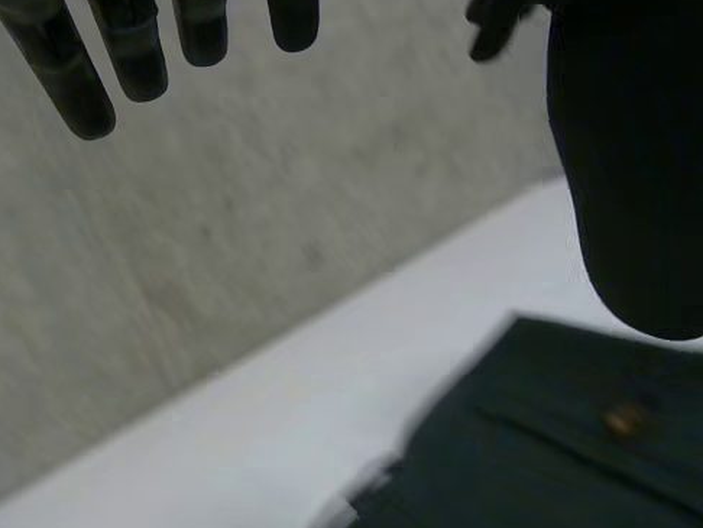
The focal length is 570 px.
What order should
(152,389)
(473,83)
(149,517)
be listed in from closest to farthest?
1. (149,517)
2. (152,389)
3. (473,83)

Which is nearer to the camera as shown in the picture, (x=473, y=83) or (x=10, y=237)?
(x=10, y=237)

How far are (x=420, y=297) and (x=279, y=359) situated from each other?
172mm

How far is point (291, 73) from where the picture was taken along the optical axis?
666 millimetres

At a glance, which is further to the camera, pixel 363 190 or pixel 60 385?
pixel 363 190

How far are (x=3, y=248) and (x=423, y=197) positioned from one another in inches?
20.17

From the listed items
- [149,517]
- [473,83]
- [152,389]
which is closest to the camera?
[149,517]

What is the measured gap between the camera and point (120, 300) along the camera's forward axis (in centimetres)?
56.8

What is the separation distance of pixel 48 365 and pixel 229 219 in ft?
0.782

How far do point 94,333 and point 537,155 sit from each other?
0.700 m

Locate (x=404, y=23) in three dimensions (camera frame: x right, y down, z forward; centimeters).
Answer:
(6.9, -31.8, 75.5)

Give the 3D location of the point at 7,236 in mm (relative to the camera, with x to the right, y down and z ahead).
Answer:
(-321, -26, 507)

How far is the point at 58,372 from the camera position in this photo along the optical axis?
21.12 inches

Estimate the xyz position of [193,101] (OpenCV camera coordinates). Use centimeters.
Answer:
(-17.1, -17.5, 60.2)

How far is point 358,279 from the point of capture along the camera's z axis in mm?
731

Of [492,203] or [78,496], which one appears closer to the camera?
[78,496]

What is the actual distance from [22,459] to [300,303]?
33.3 centimetres

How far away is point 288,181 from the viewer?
2.198 ft

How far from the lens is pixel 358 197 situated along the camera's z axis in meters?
0.727

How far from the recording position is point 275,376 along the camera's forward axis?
22.86 inches

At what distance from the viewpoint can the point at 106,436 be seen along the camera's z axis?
0.563m

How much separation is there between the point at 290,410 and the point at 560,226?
1.346 ft

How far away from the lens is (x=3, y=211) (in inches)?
19.89
